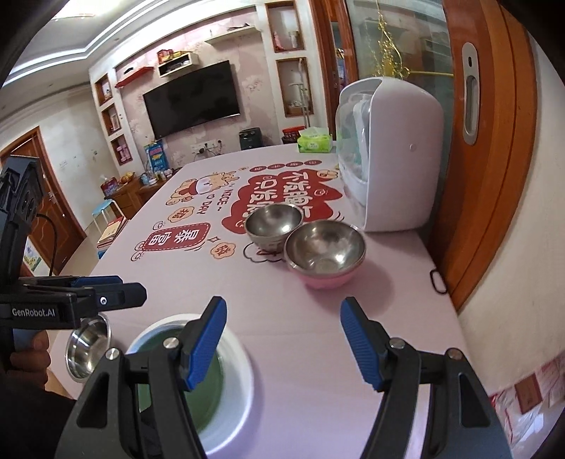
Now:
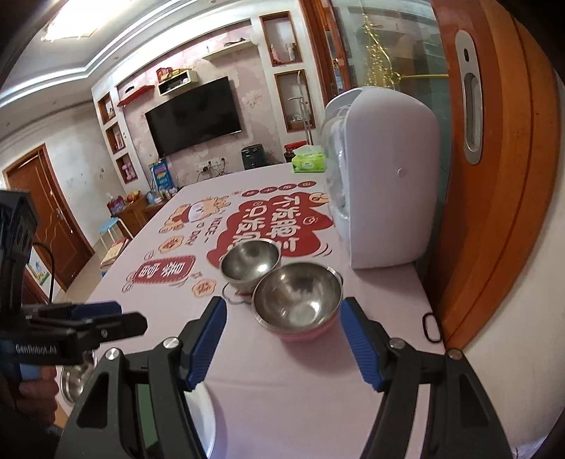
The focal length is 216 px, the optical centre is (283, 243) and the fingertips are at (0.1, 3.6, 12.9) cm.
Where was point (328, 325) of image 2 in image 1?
[353, 274]
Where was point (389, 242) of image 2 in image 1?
[399, 209]
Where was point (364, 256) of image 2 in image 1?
[378, 220]
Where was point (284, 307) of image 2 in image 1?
[313, 258]
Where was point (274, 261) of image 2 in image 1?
[297, 222]
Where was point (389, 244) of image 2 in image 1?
[399, 210]
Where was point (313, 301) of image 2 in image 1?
[338, 253]
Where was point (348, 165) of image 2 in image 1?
[370, 140]
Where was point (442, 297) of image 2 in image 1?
[445, 257]
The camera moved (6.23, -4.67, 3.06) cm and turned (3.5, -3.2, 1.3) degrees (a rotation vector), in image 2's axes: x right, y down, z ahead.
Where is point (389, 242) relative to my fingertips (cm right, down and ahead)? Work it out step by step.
In image 1: (399, 209)
Lens distortion: too large to triangulate
Depth by eye ≈ 30.1 cm
Right of the camera ≈ 16.1 cm
Down from the camera ≈ -0.1 cm
From the fingertips = (right, down, depth) - fingertips = (16.1, -0.1, 30.1) - (0.1, 3.6, 12.9) = (16.0, -3.7, 17.2) cm
Would the fingertips close on that exact spot? no
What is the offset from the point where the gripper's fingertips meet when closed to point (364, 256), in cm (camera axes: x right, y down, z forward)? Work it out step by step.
In image 1: (378, 220)
Lens distortion: too large to triangulate
Depth by eye ≈ 32.4 cm
Right of the camera ≈ 12.7 cm
Down from the camera ≈ 2.1 cm
From the fingertips = (right, down, depth) - fingertips = (12.7, 2.1, 32.4) - (0.1, 3.6, 12.9) = (12.6, -1.5, 19.5) cm
Would the fingertips close on that exact spot? no
